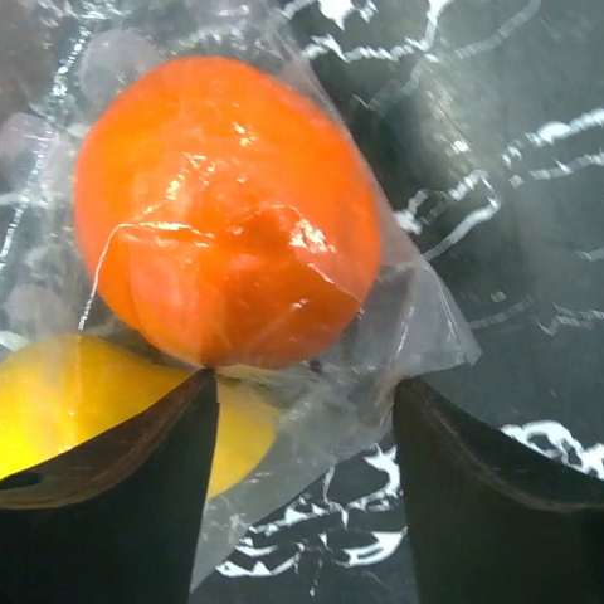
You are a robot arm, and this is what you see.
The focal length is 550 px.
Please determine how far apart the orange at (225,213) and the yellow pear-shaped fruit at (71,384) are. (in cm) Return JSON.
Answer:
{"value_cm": 7.5}
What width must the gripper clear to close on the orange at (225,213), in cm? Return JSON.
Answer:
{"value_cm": 8.0}
